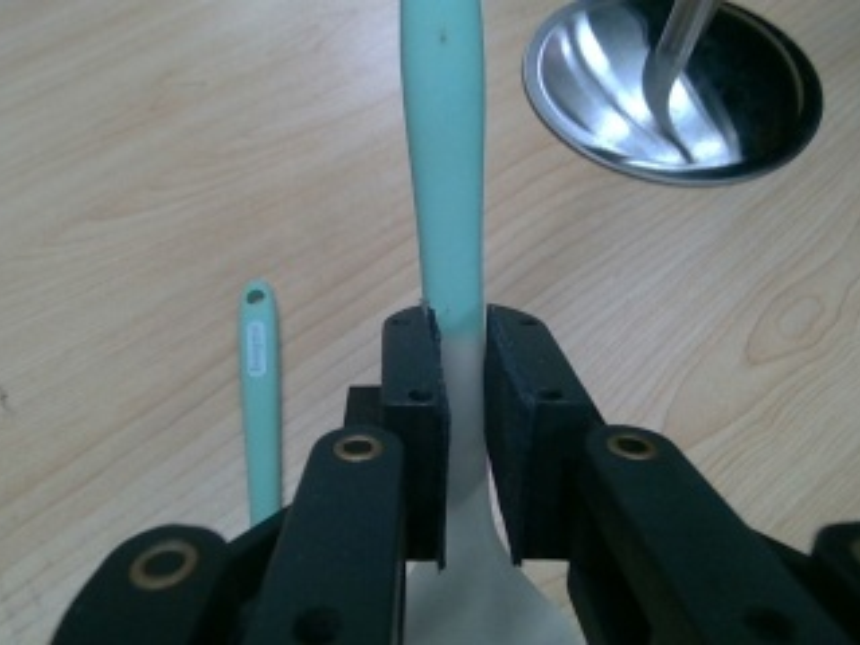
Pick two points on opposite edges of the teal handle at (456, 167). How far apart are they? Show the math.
Actual size ≈ 1.2 cm
Opposite edges: (412, 167), (482, 167)
Size in pixels = 482 - 412 = 70 px
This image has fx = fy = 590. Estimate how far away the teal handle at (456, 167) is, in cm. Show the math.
Distance = focal length × actual size / size in pixels = 590 × 1.2 / 70 = 10.1 cm
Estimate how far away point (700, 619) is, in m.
0.046
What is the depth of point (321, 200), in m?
0.272
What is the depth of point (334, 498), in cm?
6.2
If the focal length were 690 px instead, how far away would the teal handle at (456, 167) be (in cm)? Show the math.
Distance = focal length × actual size / size in pixels = 690 × 1.2 / 70 = 11.8 cm
